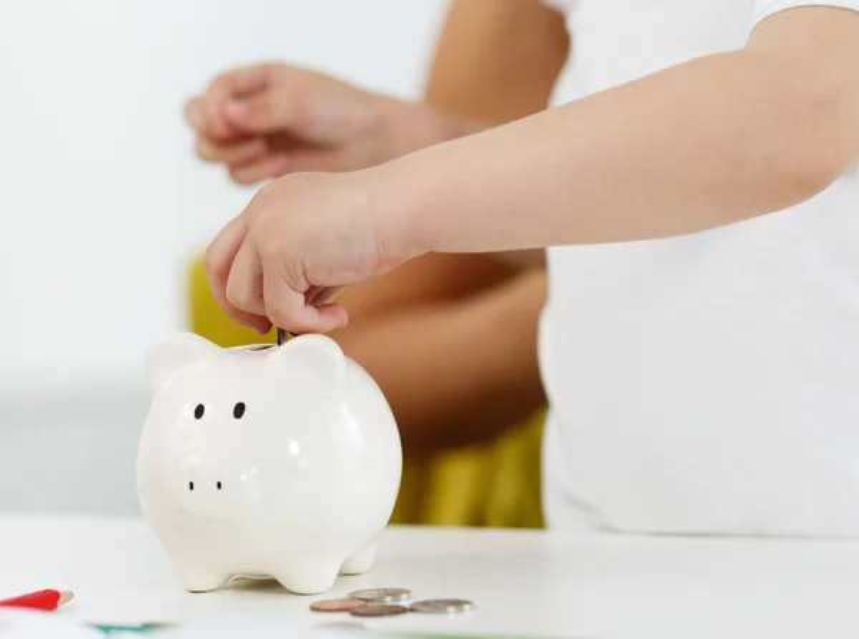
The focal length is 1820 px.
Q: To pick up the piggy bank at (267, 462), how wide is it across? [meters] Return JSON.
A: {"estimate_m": 0.108}
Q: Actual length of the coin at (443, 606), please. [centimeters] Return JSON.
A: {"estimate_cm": 2.4}
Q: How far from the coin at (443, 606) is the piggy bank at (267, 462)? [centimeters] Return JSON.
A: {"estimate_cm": 9.7}
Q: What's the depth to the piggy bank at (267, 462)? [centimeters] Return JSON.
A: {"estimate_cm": 72.7}
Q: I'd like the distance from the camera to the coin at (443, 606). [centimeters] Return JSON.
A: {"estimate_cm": 68.4}
